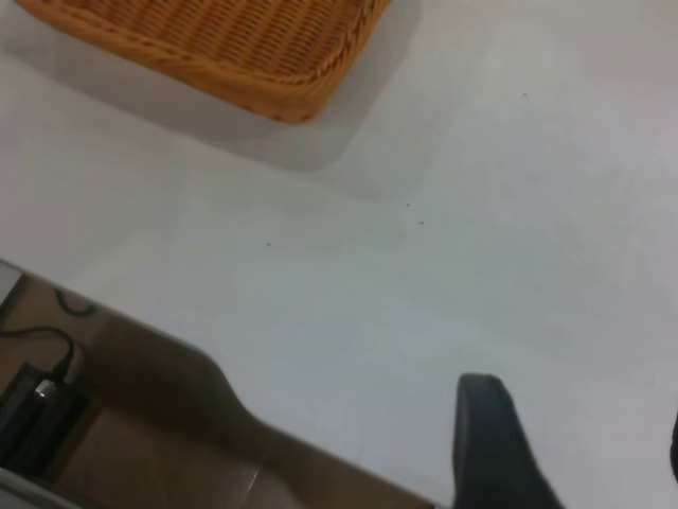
> What's the range from the camera to point [25, 294]?
About 127.9cm.
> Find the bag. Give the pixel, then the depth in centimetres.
I can't see the bag here.
